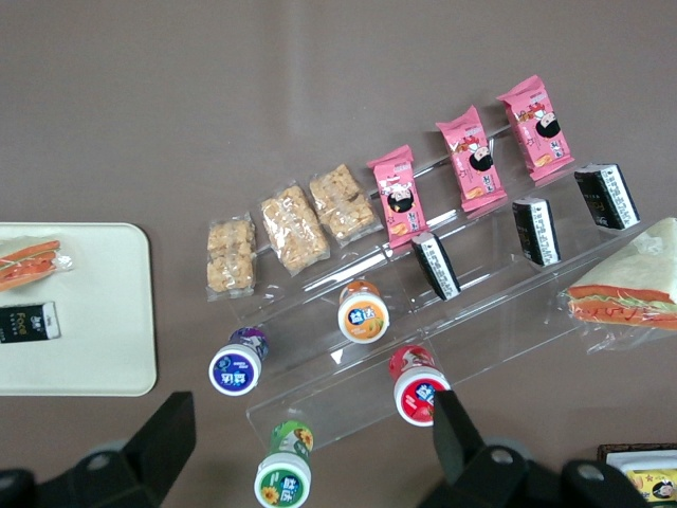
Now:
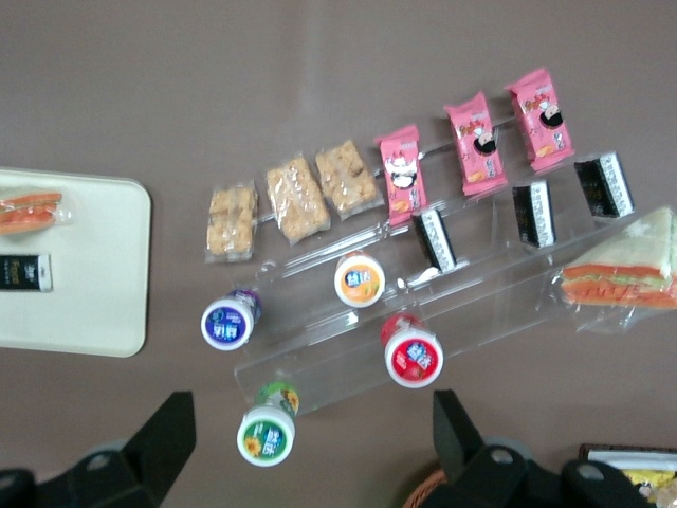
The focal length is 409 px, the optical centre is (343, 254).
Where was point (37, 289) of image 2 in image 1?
[45, 337]
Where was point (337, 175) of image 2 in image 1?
[333, 201]
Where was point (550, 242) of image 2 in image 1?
[555, 260]
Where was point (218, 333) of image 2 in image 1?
[226, 380]
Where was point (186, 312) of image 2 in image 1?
[194, 348]
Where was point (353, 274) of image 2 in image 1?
[357, 311]
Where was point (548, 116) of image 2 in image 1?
[544, 125]
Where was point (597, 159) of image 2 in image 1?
[597, 171]
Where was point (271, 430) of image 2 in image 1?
[287, 478]
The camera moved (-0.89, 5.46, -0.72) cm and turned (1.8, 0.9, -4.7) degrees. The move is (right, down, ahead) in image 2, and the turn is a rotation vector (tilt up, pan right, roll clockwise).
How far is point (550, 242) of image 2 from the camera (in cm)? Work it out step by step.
Match in image 1: (555, 260)
Lens distortion: small
Without the rotation = (555, 260) rotated by (-1.8, -0.9, 4.7) degrees = (546, 290)
Parallax in y = 290 - 242 = 48 px
Pixels from centre = 290 - 254 = 36 px
Depth = (focal length * move down - pixels from centre * move ahead) / parallax = (409 * 5.46 - 36 * (-0.72)) / 48 = (2233.14 - (-25.92)) / 48 = 2259.06 / 48 = 47.1 cm
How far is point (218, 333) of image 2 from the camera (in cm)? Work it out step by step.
Match in image 1: (226, 380)
Lens distortion: small
Without the rotation = (226, 380) rotated by (-1.8, -0.9, 4.7) degrees = (207, 384)
Parallax in y = 384 - 333 = 51 px
Pixels from centre = 384 - 254 = 130 px
Depth = (focal length * move down - pixels from centre * move ahead) / parallax = (409 * 5.46 - 130 * (-0.72)) / 51 = (2233.14 - (-93.6)) / 51 = 2326.74 / 51 = 45.6 cm
